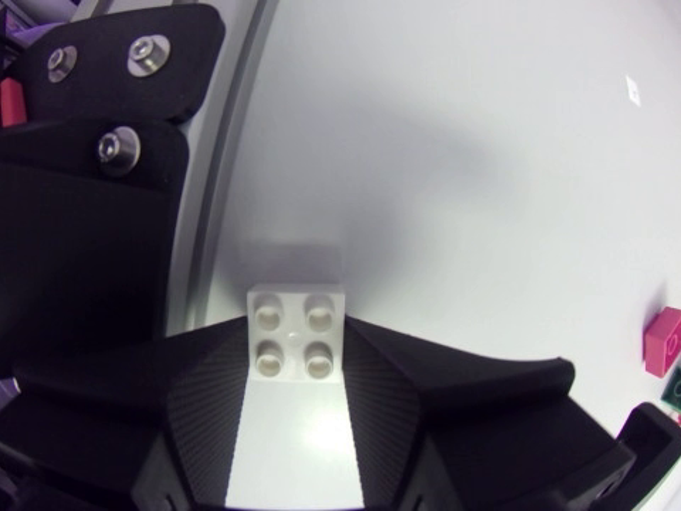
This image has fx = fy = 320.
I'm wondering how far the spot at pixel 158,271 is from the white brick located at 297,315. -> 4.3 centimetres
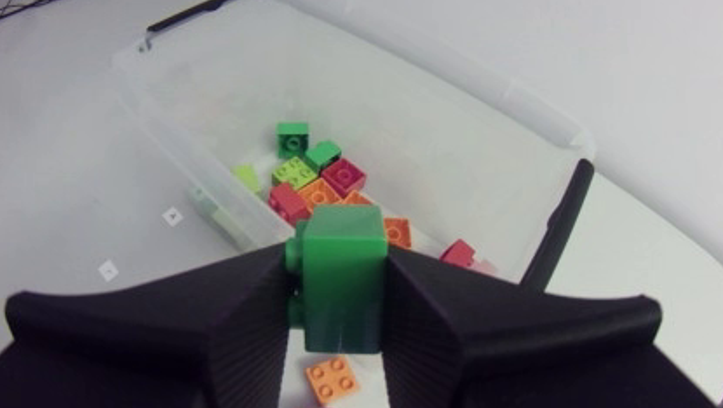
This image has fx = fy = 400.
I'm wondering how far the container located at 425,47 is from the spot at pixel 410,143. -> 8.5 centimetres
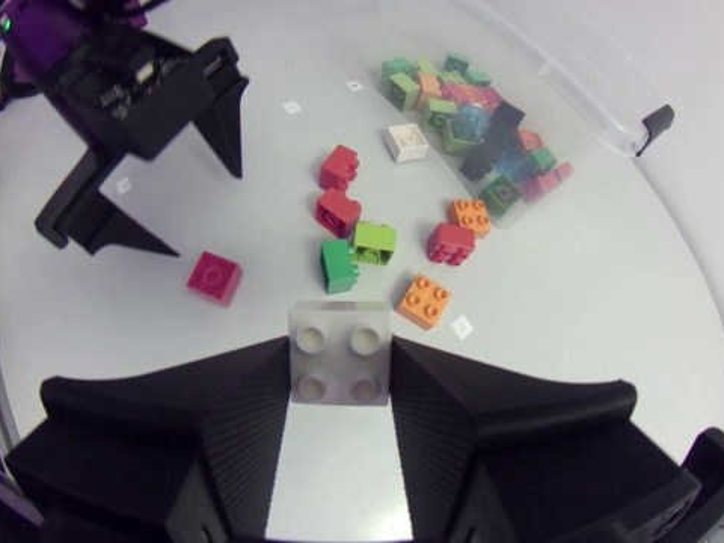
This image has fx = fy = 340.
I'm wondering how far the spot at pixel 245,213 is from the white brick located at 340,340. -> 22.0 centimetres
